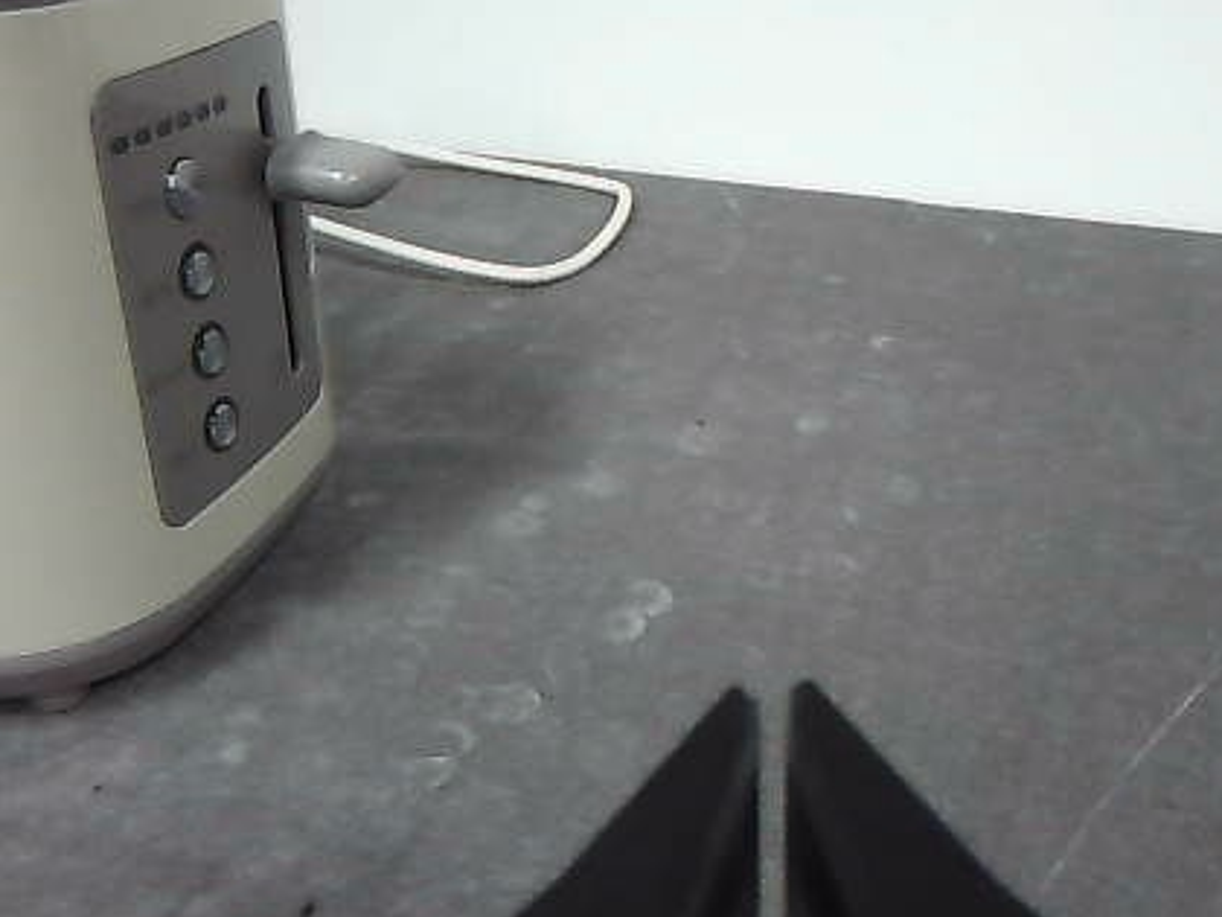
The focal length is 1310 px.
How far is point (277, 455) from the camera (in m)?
0.370
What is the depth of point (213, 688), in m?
0.342
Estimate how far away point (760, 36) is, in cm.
71.7
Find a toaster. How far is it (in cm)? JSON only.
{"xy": [16, 301], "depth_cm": 27.8}
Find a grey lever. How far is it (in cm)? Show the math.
Position in the image: (330, 173)
Edge pixels: (269, 163), (396, 179)
Apparent size = sqrt((396 - 269)**2 + (179 - 163)**2) = 128 px
Physical size ~ 3.2 cm
Depth = focal length * physical size / apparent size = 1310 * 3.2 / 128 = 32.8 cm
